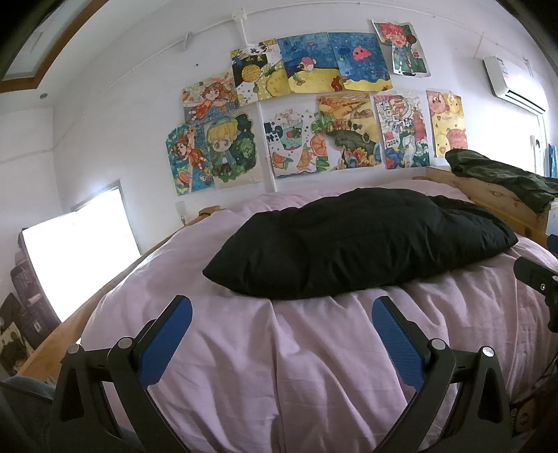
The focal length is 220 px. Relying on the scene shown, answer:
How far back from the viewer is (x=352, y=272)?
234mm

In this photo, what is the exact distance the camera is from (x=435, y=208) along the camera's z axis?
0.811 feet

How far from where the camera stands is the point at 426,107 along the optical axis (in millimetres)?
731

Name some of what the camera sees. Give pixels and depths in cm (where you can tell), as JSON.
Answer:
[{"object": "bulky black padded garment", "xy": [359, 243], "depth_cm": 23.8}, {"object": "bright window", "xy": [80, 250]}, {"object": "pink bed cover", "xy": [279, 366], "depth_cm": 18.0}]

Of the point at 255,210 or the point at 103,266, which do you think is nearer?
the point at 255,210

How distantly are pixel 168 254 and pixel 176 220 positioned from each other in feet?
2.478

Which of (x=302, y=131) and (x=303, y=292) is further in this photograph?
(x=302, y=131)

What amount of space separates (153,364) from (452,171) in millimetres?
947

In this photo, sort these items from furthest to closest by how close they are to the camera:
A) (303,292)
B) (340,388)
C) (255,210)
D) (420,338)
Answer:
(255,210) → (303,292) → (340,388) → (420,338)

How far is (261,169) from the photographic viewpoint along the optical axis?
3.087ft

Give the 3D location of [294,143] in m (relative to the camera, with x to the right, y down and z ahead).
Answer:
(0.061, -0.410, 0.886)

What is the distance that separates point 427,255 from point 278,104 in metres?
0.882

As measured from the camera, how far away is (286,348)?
0.192m

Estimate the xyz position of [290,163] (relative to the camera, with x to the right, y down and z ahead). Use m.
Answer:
(0.046, -0.320, 0.919)

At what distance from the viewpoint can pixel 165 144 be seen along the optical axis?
36.71 inches

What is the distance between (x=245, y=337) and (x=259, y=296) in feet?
0.198

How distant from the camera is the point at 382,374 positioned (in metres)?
0.155

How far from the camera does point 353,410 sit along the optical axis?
0.134 meters
